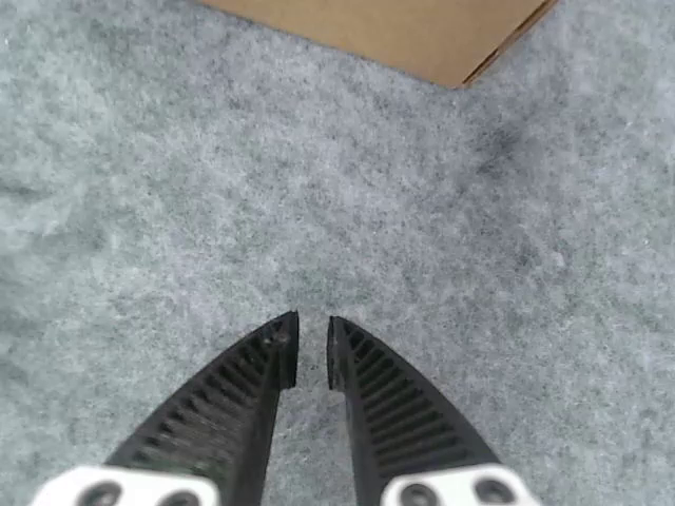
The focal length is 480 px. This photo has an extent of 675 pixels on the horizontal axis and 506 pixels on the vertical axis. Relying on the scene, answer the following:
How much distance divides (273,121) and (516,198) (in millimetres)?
117

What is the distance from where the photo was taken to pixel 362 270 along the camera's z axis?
0.208 meters

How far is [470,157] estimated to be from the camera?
0.221m

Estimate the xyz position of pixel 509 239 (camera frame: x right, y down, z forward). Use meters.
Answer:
(0.082, -0.004, 0.222)

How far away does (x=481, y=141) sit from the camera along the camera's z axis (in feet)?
0.730

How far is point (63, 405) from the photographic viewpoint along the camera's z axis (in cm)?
17.5

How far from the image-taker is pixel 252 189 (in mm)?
202

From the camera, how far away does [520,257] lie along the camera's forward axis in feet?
0.729

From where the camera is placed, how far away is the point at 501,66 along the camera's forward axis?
227 millimetres

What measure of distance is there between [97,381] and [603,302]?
0.222 m

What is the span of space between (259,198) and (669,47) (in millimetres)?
223

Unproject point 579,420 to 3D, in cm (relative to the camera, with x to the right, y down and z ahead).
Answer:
(11.4, 8.0, 22.2)

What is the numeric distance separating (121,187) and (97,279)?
3.8 centimetres

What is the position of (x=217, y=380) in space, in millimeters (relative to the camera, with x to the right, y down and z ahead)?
(-25, 29, 105)

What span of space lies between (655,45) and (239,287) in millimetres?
240

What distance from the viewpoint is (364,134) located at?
21.2 cm

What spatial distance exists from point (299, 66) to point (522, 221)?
0.405 feet

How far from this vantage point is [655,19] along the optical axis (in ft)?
0.802
